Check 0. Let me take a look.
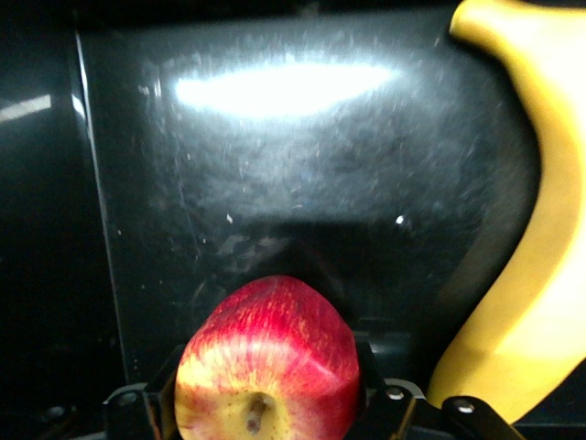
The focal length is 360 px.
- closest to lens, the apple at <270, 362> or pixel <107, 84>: The apple at <270, 362>
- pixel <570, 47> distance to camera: 130 millimetres
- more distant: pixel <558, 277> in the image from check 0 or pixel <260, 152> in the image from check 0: Pixel <260, 152> in the image from check 0
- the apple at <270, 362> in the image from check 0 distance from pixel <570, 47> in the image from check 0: 157 millimetres
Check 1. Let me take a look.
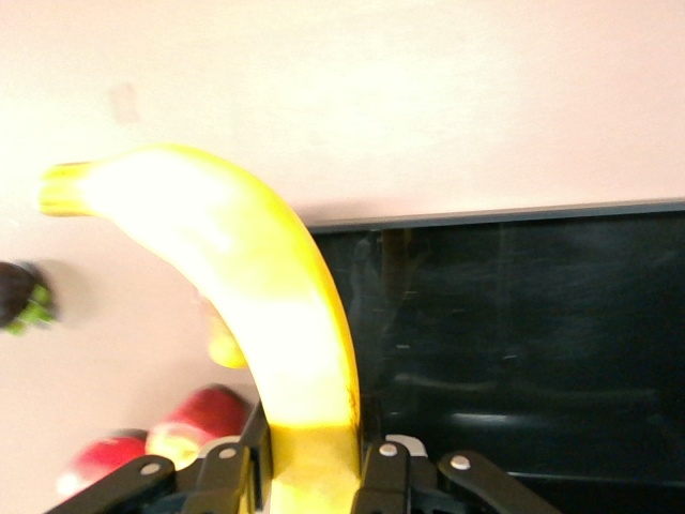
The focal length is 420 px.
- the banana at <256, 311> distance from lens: 114 millimetres
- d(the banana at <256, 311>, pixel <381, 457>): 53 millimetres
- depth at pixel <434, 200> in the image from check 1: 306 millimetres
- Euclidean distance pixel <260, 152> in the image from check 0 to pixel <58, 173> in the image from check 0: 89 millimetres
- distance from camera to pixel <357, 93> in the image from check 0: 161 millimetres
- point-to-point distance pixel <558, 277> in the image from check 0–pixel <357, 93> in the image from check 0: 110 millimetres
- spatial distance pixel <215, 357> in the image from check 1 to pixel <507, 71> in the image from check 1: 296 millimetres
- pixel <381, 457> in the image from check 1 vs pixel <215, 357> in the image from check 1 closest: Pixel <381, 457> in the image from check 1
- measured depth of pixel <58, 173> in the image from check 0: 154 millimetres
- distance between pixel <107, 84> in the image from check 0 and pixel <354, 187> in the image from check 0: 127 millimetres
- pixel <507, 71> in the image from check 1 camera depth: 277 millimetres
